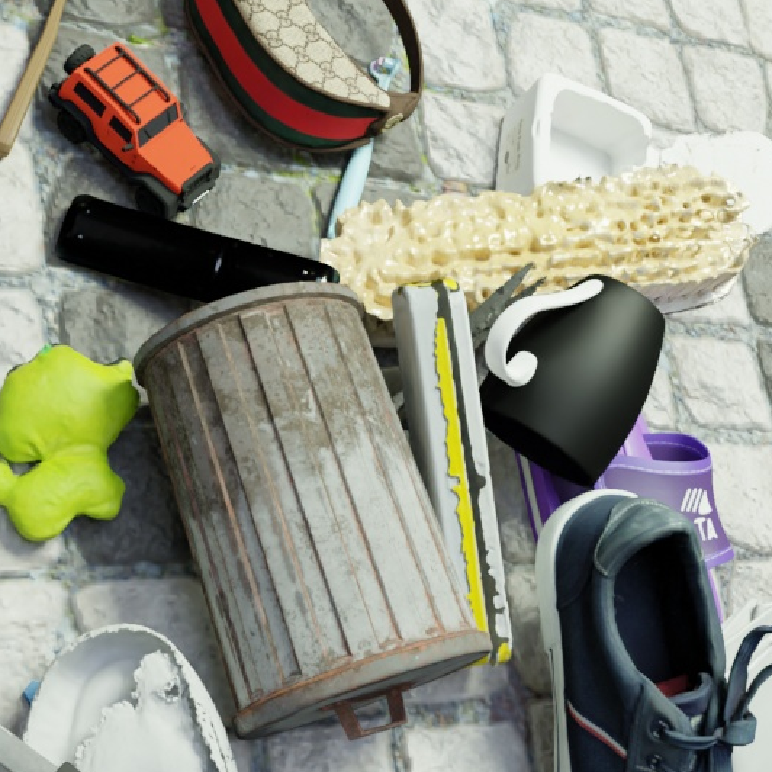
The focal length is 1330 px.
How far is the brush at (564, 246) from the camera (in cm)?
79.9
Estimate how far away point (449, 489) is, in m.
0.697
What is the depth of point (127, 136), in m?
0.718
